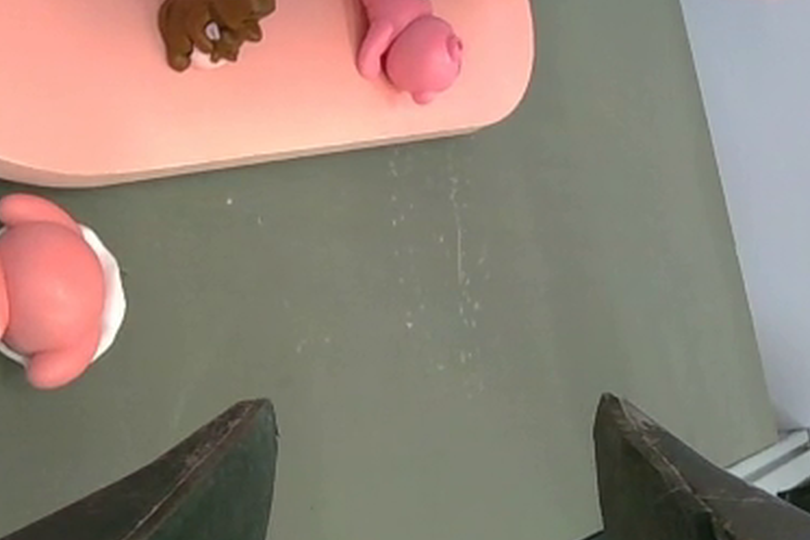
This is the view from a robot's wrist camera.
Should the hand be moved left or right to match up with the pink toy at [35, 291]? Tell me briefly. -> Should be left.
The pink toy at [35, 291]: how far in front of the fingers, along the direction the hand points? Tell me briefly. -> Approx. 80 millimeters.
